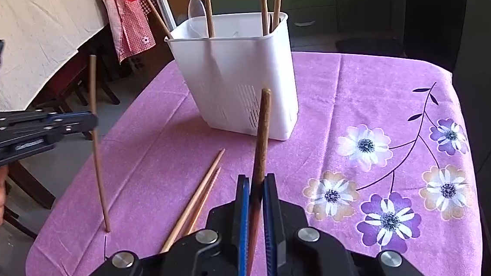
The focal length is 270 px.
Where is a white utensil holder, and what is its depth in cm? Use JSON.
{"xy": [226, 70], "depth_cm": 29.9}
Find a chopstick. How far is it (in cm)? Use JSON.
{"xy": [192, 203], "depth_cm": 31.4}
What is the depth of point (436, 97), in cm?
34.8
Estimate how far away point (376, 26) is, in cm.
172.4
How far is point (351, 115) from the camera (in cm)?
36.5
